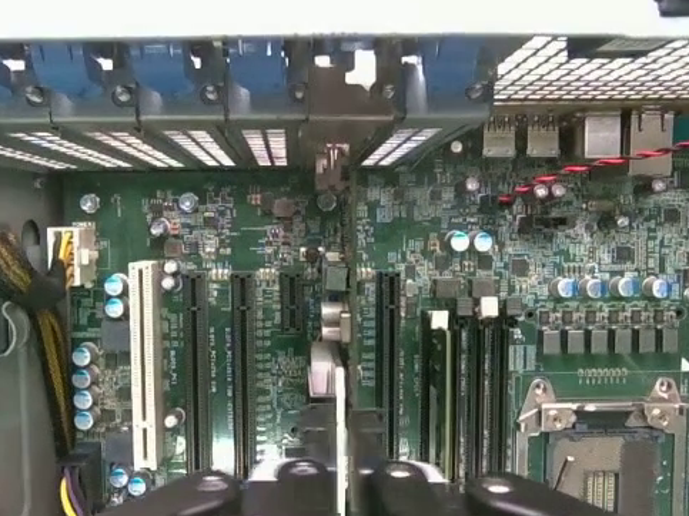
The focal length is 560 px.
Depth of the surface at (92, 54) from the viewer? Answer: 11.5 centimeters
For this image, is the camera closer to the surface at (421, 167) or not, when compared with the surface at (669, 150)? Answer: no
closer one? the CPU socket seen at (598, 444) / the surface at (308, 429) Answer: the surface at (308, 429)
